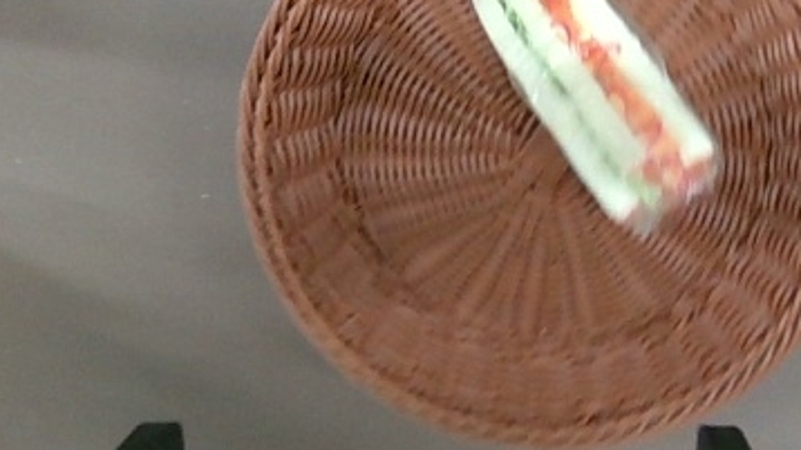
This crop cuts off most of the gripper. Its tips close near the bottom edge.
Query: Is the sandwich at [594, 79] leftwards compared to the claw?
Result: No
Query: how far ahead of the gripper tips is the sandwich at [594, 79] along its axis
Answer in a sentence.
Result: In the gripper's forward direction, the gap from the tips to the sandwich at [594, 79] measures 194 mm.
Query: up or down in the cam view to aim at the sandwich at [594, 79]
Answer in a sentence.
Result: Going by the hand-eye camera, the hand must shift toward the sandwich at [594, 79] up.
